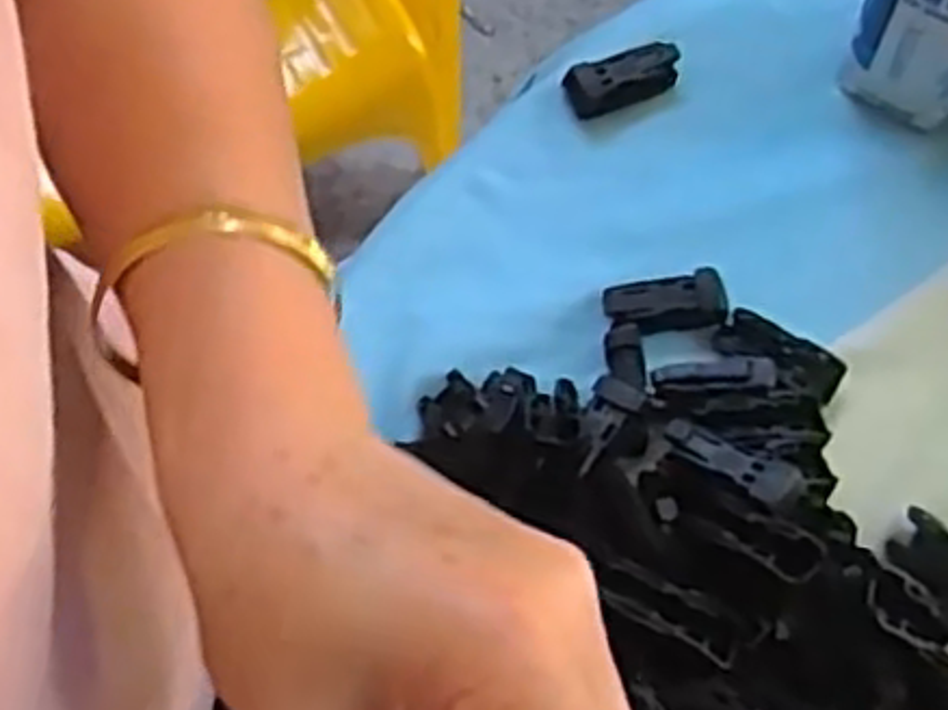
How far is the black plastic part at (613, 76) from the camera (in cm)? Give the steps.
Edges: (565, 96), (679, 59)
Real size ≈ 5.1 cm
Size in pixels = sqrt((679 - 565)^2 + (96 - 59)^2) = 120 px
Focal length ≈ 1300 px
Distance = focal length * real size / size in pixels = 1300 * 5.1 / 120 = 55.2 cm
